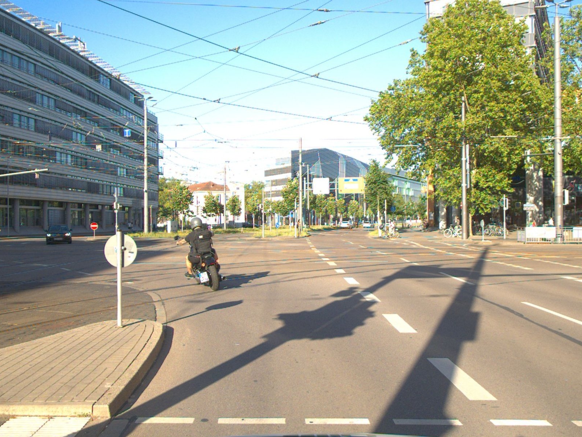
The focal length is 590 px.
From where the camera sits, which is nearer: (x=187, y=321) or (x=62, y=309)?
(x=187, y=321)

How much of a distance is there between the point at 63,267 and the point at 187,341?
15077mm

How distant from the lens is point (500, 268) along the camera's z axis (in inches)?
715

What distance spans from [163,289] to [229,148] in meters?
20.0

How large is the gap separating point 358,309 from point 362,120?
2004 inches

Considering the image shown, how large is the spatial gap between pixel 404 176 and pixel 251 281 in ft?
141

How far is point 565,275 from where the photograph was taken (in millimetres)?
15964

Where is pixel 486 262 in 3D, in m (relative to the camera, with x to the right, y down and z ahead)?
(6.90, 1.46, 20.60)

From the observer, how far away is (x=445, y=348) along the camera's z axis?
7.13 metres

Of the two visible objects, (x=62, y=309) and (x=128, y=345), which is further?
(x=62, y=309)

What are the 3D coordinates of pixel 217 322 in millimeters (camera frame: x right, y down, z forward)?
(-1098, 1475, 8812)

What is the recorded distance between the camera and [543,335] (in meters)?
7.89

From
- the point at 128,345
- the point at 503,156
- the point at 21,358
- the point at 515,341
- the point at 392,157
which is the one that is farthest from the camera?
the point at 392,157

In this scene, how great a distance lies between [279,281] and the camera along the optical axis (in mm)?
14857

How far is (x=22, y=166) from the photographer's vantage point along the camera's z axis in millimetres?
70251

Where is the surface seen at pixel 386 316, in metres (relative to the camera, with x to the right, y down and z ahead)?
(1.54, 1.50, 9.41)

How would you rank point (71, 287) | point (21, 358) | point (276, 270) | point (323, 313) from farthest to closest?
point (276, 270)
point (71, 287)
point (323, 313)
point (21, 358)

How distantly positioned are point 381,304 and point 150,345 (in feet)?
16.7

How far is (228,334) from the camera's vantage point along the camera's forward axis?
7.95m

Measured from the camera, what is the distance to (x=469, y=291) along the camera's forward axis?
41.8 feet

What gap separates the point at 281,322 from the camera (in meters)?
8.81

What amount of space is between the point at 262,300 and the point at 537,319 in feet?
15.9

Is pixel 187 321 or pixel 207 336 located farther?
pixel 187 321
